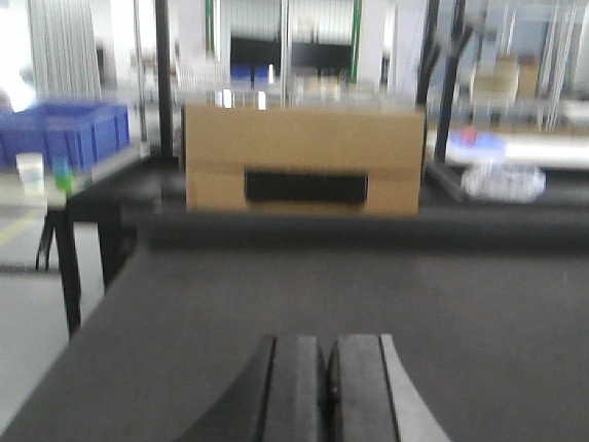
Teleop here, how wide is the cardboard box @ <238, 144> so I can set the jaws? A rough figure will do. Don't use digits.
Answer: twenty centimetres
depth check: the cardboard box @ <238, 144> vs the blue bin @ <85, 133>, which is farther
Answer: the blue bin
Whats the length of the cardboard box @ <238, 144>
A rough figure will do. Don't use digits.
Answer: forty-five centimetres
